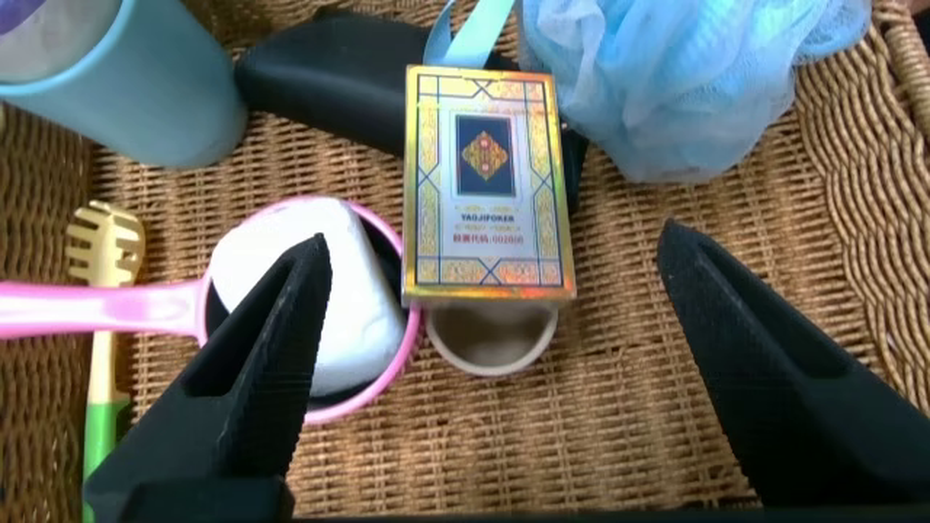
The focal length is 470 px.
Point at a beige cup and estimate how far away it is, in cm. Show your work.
Location: (494, 342)
Edge pixels: (430, 338), (549, 340)
Apparent size = sqrt((549 - 430)**2 + (340 - 338)**2) = 119 px
Actual size ~ 4.9 cm
Depth = focal length * actual size / apparent size = 470 * 4.9 / 119 = 19.4 cm
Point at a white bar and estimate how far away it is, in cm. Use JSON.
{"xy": [356, 291], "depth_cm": 18.1}
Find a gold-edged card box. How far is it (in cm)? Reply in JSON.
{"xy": [487, 183], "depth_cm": 17.1}
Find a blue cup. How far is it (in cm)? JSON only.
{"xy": [118, 73], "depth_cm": 17.6}
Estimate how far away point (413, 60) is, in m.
0.224
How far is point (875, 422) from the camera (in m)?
0.066
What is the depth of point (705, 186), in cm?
24.3
